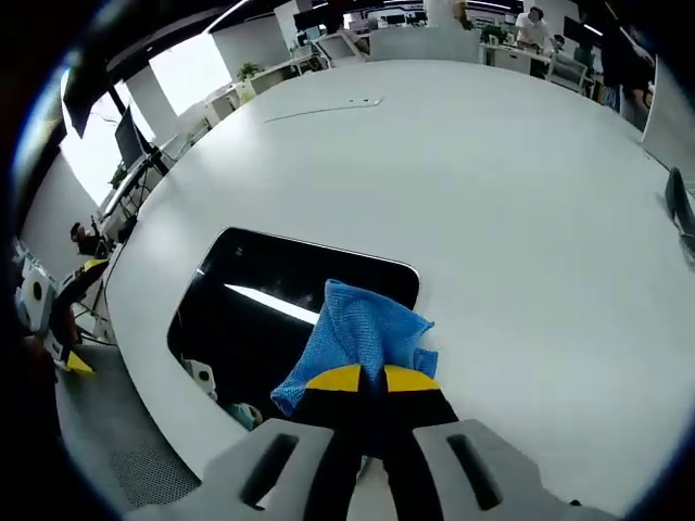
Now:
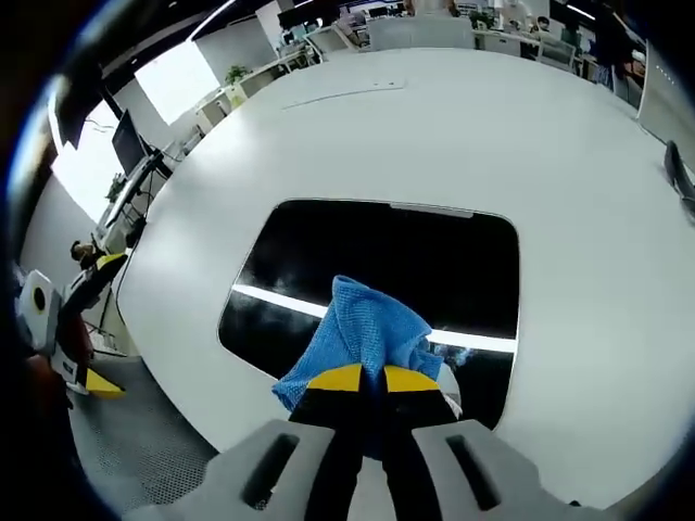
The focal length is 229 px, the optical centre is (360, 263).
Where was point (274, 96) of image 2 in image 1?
[263, 105]
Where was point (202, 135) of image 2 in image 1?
[209, 128]
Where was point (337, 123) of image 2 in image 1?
[299, 144]
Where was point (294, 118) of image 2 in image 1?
[269, 134]
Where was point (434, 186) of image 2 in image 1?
[354, 223]
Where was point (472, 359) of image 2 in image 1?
hidden
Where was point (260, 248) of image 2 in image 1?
[204, 269]
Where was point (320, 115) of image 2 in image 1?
[290, 133]
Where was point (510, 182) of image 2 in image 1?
[443, 220]
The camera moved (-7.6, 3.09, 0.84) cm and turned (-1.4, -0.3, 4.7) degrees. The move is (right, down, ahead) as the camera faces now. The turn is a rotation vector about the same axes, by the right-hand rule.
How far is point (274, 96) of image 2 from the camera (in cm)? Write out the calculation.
In image 1: (263, 105)
Lens distortion: too large to triangulate
Depth by eye ≈ 59.4 cm
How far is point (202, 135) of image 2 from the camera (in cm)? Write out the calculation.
In image 1: (209, 128)
Lens distortion: too large to triangulate
Depth by eye ≈ 341.8 cm
